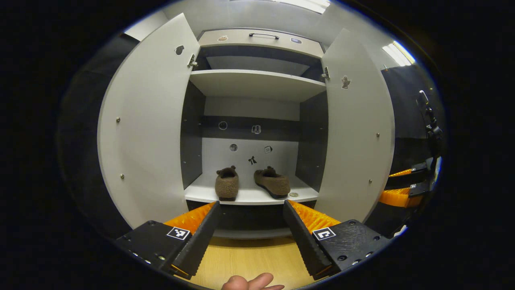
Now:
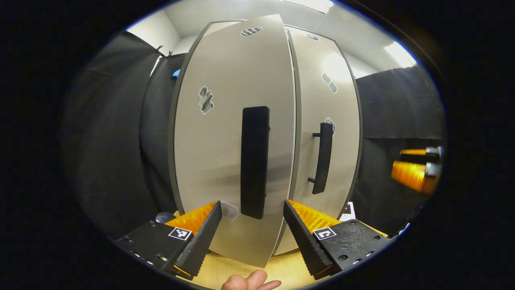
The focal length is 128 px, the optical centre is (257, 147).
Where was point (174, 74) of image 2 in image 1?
hidden
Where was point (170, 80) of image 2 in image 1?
hidden
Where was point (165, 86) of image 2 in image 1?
hidden
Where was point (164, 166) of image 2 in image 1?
hidden
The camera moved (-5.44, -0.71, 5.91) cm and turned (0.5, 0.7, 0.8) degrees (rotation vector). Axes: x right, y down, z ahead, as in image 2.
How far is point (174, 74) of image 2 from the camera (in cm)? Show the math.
Same point in image 1: hidden, so can't triangulate
Depth ~ 59.6 cm
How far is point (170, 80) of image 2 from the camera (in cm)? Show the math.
Same point in image 1: hidden, so can't triangulate
Depth ~ 59.6 cm
